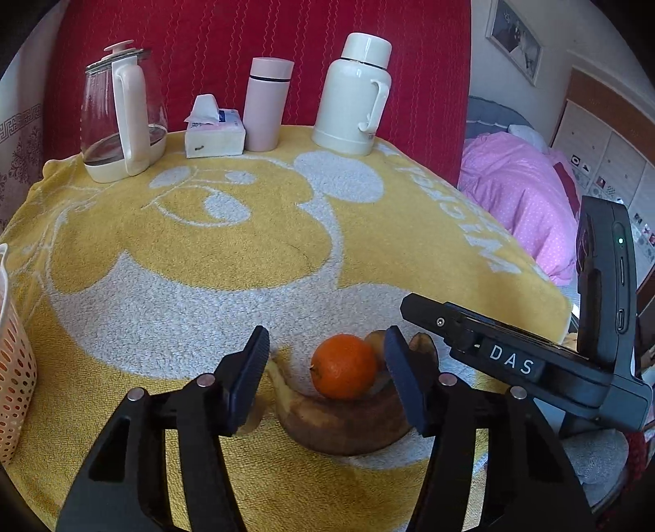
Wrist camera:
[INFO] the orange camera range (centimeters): 12
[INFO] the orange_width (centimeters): 4
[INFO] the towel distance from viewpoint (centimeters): 21
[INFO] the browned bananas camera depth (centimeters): 11
